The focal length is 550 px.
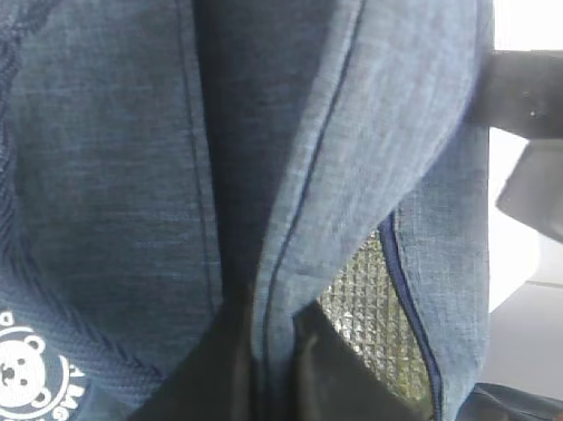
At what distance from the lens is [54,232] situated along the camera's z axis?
13.2cm

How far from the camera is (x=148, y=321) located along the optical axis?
0.135m

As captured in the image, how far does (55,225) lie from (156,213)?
2.4 centimetres

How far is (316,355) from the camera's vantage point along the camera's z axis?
0.083m

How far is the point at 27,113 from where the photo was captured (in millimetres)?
129

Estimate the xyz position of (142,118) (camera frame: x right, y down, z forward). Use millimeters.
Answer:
(-34, -23, 133)

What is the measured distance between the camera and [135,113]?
0.435 ft

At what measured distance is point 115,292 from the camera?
134 millimetres

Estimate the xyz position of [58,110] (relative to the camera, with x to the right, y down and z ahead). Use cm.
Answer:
(-5.4, -2.4, 13.0)

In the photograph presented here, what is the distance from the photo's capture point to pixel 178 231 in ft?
0.443

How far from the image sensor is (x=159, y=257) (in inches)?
5.31

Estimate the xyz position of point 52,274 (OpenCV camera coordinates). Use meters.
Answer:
(-0.055, 0.016, 0.133)

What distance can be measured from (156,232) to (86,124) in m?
0.031

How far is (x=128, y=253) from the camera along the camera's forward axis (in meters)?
0.134
